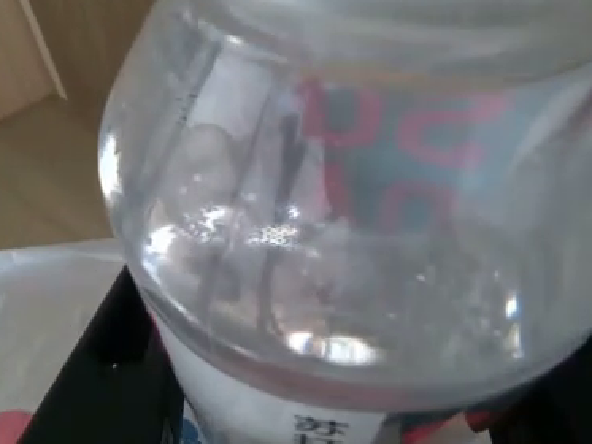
Of pixel column 0, row 233 and pixel column 2, row 86, the camera is closer to pixel column 0, row 233.
The picture puts pixel column 72, row 138 at a depth of 14.7 inches.
Pixel column 37, row 184 has a depth from the camera of 13.4 inches.
Pixel column 35, row 208 appears at a camera distance of 12.8 inches.
The Euclidean distance from pixel column 37, row 184 to pixel column 0, row 233 measures 1.7 inches.
